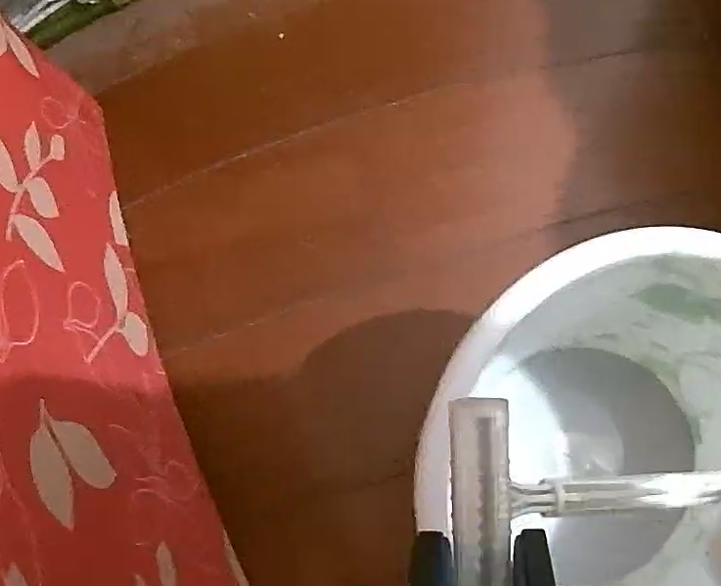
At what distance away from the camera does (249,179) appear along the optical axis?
41.7 cm

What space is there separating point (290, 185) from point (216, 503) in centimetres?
21.7

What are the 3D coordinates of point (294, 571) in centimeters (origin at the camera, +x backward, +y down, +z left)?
(-35.2, 17.3, 4.7)

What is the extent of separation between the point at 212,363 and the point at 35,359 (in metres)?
0.158

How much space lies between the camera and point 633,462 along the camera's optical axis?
12.82 inches

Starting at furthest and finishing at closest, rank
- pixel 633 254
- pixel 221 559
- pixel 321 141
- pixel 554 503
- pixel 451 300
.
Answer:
pixel 321 141 > pixel 451 300 > pixel 221 559 > pixel 633 254 > pixel 554 503

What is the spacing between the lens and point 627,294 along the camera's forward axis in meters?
0.240

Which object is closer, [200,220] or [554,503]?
[554,503]

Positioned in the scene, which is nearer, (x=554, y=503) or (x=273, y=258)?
(x=554, y=503)

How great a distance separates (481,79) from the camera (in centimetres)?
41.1

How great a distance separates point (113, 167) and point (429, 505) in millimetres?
378

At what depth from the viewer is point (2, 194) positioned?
0.844ft

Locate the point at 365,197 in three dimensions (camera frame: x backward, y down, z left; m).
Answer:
(-0.401, -0.064, -0.002)

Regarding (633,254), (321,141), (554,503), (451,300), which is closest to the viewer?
(554,503)

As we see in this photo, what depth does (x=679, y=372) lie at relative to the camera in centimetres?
30.2

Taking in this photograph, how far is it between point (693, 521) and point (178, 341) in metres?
0.349

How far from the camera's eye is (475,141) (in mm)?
400

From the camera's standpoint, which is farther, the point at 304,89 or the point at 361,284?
the point at 304,89

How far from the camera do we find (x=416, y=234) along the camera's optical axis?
0.390 meters

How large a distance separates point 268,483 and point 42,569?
0.196 meters

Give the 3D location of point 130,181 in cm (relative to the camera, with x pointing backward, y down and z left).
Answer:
(-43.4, -8.9, 17.8)

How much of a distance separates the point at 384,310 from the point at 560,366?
0.377ft

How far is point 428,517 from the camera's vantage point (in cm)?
18.0
